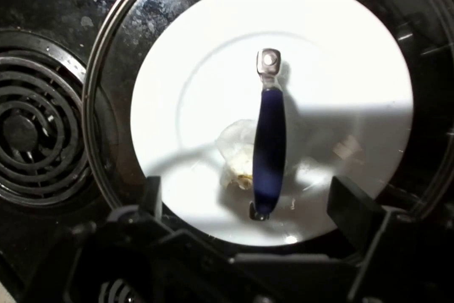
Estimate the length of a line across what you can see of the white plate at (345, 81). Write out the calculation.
True size ≈ 22.7 cm
Edge pixels: (130, 122), (411, 122)
Size in pixels = 411 − 130 = 281 px
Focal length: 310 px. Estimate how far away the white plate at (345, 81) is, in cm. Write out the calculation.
Distance = focal length × true size ÷ size in pixels = 310 × 22.7 ÷ 281 = 25.0 cm
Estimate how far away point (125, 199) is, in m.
0.318
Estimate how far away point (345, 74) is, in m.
0.243
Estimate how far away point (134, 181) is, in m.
0.308
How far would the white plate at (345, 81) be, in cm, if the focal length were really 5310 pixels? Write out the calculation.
Distance = focal length × true size ÷ size in pixels = 5310 × 22.7 ÷ 281 = 429.0 cm
